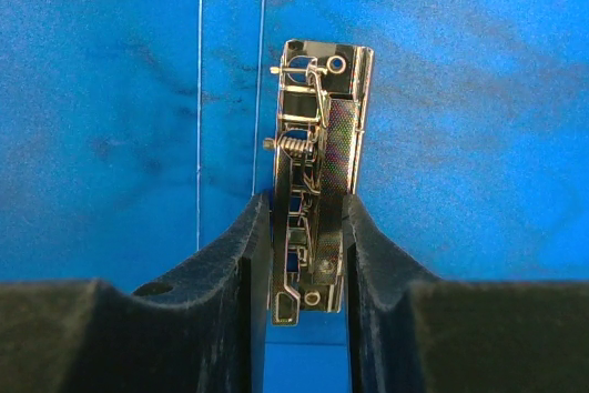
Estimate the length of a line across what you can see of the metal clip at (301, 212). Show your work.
Actual size ≈ 10.2 cm
Endpoints: (287, 325), (324, 43)
Size in pixels = √((324 - 287)² + (325 - 43)²) = 284 px
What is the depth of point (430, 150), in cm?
15.3
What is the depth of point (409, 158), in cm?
15.4
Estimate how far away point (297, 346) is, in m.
0.17
